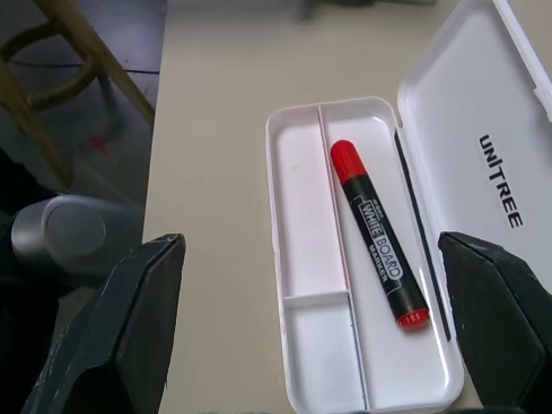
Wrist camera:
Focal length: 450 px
- Suppose the image were accidentally flipped horizontally. Would the red-and-black marker at (x=383, y=235) then show up to the left or right of the lid at (x=490, y=144)?
A) right B) left
- A)
- With y measured downward from the top of the image, whose center has the higher y number, the red-and-black marker at (x=383, y=235) or the lid at (x=490, y=144)?
A) the lid B) the red-and-black marker
- B)
- Reading the photo as a north-up map, which of the lid at (x=490, y=144) or the red-and-black marker at (x=383, y=235) would you reach first when walking in from its southern edge?
A) the red-and-black marker B) the lid
- A)
- Suppose I mirror this picture across its horizontal axis. Would the red-and-black marker at (x=383, y=235) then appear on the right or left?
A) right B) left
- A)
